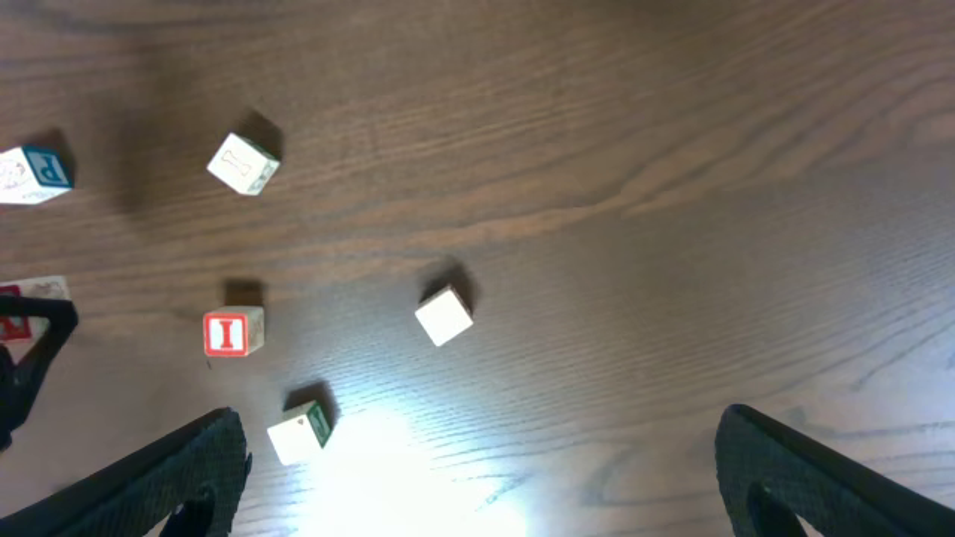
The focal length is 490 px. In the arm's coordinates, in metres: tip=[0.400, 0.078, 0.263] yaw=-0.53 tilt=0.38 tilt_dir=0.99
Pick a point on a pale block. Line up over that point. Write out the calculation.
Pale block: pixel (442, 313)
Going straight down, the gripper lands at: (468, 293)
Offset right in the image ≈ -0.018 m
Offset up in the image ≈ -0.011 m
Image right, in the arm's axes = (cos(yaw), sin(yaw)) = (cos(-0.53), sin(-0.53)) = (0.863, -0.506)
Image up, in the arm's axes = (-sin(yaw), cos(yaw)) = (0.506, 0.863)
Move = offset right × image right + offset up × image up = -0.018 × (0.863, -0.506) + (-0.011) × (0.506, 0.863) = (-0.021, 0.000) m
New position = tip + move = (0.400, 0.078) + (-0.021, 0.000) = (0.379, 0.078) m
Distance to move = √((-0.021)² + 0.000²) = 0.021 m
Lined up already (within 0.02 m)? 0.021 ≥ 0.02, so no
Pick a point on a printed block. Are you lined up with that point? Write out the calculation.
Printed block: pixel (35, 181)
Going straight down, the gripper lands at: (468, 293)
Offset right in the image ≈ -0.292 m
Offset up in the image ≈ 0.079 m
Image right, in the arm's axes = (cos(yaw), sin(yaw)) = (cos(-0.53), sin(-0.53)) = (0.863, -0.506)
Image up, in the arm's axes = (-sin(yaw), cos(yaw)) = (0.506, 0.863)
Move = offset right × image right + offset up × image up = -0.292 × (0.863, -0.506) + 0.079 × (0.506, 0.863) = (-0.212, 0.216) m
New position = tip + move = (0.400, 0.078) + (-0.212, 0.216) = (0.188, 0.294) m
Distance to move = √((-0.212)² + 0.216²) = 0.303 m
Lined up (within 0.02 m)? 0.303 ≥ 0.02, so no
